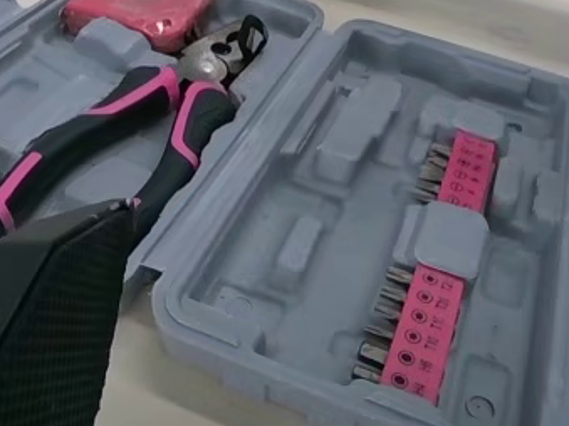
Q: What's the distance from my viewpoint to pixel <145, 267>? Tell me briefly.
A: 20.4 cm.
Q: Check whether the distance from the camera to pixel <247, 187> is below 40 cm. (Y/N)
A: Y.
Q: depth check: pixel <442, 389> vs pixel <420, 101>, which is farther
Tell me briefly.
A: I'd go with pixel <420, 101>.
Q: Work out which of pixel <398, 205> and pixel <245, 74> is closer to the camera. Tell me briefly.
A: I'd say pixel <398, 205>.
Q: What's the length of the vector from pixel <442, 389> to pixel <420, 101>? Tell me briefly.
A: That's roughly 14.4 cm.
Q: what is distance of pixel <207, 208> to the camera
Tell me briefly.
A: Around 22.0 cm.
